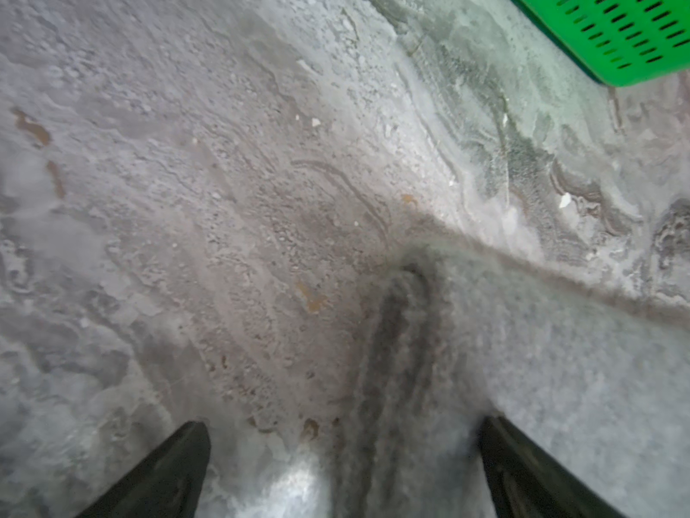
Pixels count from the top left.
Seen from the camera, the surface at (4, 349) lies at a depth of 8.0 centimeters.
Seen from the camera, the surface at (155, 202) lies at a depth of 9.6 centimeters.
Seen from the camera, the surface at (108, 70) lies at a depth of 9.3 centimeters.
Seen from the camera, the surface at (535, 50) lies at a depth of 17.2 centimeters.
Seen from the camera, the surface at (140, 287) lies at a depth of 9.3 centimeters.
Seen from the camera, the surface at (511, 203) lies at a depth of 15.7 centimeters.
